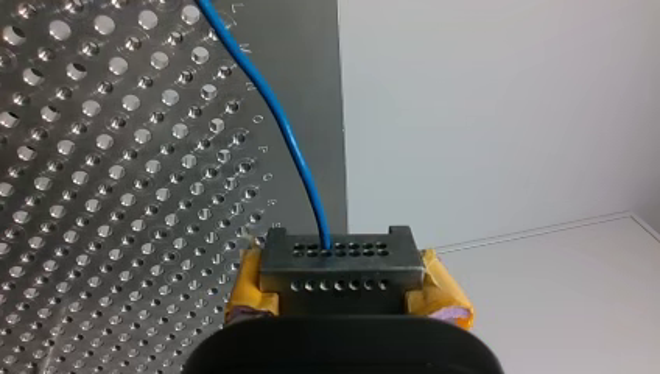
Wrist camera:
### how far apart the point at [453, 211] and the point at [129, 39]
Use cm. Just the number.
112.3

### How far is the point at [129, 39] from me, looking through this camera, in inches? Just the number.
8.9

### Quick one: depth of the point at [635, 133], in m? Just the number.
1.231

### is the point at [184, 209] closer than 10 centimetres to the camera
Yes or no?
No

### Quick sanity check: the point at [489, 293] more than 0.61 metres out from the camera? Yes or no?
Yes

